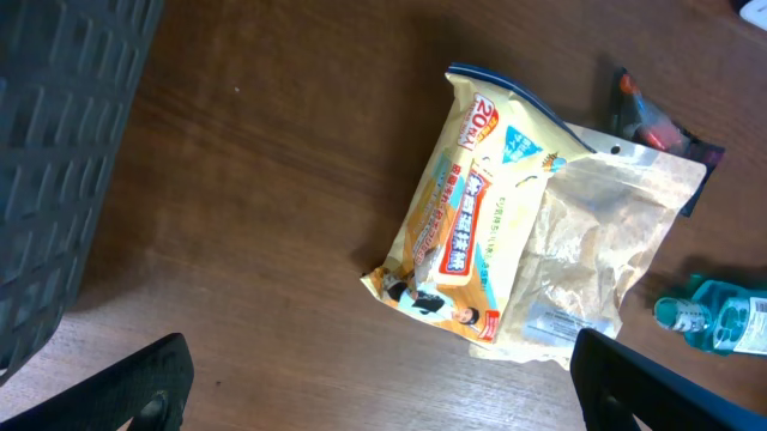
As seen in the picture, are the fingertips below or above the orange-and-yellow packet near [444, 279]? below
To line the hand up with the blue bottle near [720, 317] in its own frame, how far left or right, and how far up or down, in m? right by 0.321 m, down by 0.177 m
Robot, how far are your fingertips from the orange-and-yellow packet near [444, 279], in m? ~0.208 m
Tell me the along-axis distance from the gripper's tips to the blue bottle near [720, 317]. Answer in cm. ~21.7 cm
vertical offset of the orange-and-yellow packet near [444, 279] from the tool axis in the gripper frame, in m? down by 0.102 m
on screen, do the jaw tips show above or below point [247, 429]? above
